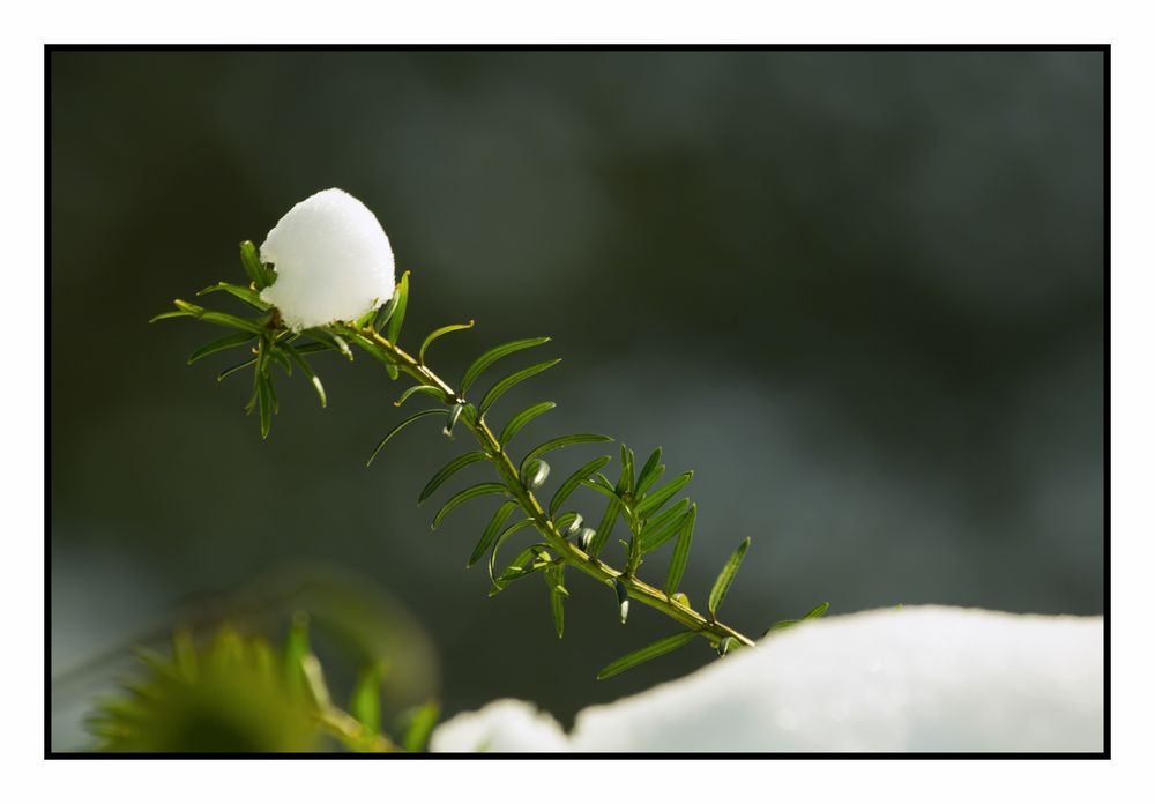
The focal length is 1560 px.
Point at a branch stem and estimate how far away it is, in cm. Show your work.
Position in the image: (542, 518)
Edges: (355, 330), (753, 642)
Size in pixels = sqrt((753 - 355)**2 + (642 - 330)**2) = 506 px
True size ~ 11.0 cm
Depth = focal length * true size / size in pixels = 1560 * 11.0 / 506 = 33.9 cm
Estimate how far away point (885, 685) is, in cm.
33.6
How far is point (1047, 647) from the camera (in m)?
0.345
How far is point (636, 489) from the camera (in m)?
0.350
